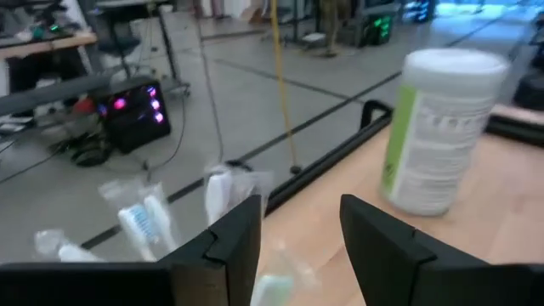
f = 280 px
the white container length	22.3cm
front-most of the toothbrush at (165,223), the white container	The toothbrush
